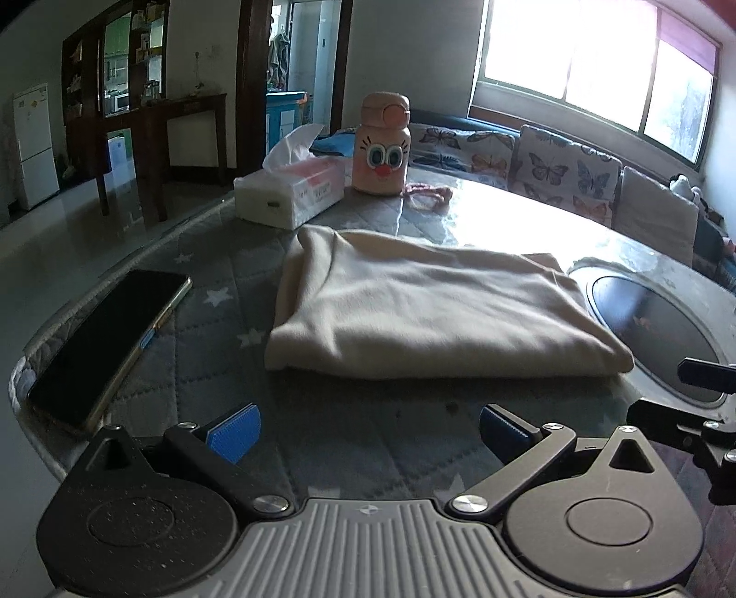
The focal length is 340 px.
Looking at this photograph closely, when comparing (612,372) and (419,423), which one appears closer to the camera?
(419,423)

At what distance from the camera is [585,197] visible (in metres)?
1.47

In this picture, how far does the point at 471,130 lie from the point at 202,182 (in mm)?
2157

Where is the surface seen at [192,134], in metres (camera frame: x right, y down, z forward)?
(-1.459, -1.542, 2.210)

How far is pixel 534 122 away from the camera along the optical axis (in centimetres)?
197.2

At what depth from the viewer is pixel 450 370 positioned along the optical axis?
204 mm

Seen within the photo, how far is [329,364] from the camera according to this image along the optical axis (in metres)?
0.19

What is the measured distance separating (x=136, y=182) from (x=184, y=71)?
1239 mm

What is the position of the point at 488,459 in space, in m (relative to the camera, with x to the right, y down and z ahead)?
(0.066, 0.076, 0.173)

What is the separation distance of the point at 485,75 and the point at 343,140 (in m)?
1.59

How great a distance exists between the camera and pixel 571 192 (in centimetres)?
148.8

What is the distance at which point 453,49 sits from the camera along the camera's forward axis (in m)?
1.47

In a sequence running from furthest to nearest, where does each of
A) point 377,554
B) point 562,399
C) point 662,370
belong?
point 662,370
point 562,399
point 377,554

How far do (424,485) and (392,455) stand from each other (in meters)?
0.02

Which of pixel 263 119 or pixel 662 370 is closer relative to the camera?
pixel 662 370

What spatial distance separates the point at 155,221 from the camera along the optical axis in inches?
76.11

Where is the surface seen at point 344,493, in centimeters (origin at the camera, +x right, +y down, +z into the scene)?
(-1.3, 8.3, 15.3)

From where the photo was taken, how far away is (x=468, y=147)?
1.58 meters

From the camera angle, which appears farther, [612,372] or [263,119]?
[263,119]

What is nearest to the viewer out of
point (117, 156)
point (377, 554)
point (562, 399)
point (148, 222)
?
point (377, 554)

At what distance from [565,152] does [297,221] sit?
173.0 centimetres

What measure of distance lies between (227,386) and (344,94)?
2197 millimetres

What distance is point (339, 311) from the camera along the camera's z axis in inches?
8.30
